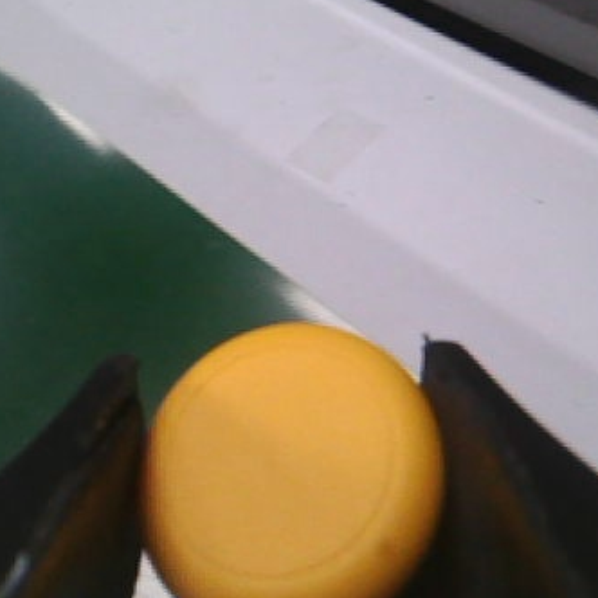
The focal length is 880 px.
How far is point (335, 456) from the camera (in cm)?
9.6
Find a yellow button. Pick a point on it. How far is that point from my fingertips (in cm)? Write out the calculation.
Where the fingertips would meet: at (296, 419), depth ≈ 11.7 cm
Yellow button: at (292, 480), depth ≈ 9.6 cm
Ahead = object depth - fingertip depth = 9.6 - 11.7 = -2.1 cm
Right of the fingertips ≈ -0.1 cm
Down from the fingertips ≈ 0.1 cm
Total distance = √(ahead² + right² + down²) = √((-2.1)² + (-0.1)² + 0.1²) = 2.1 cm
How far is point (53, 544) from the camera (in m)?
0.073
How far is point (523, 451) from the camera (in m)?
0.086
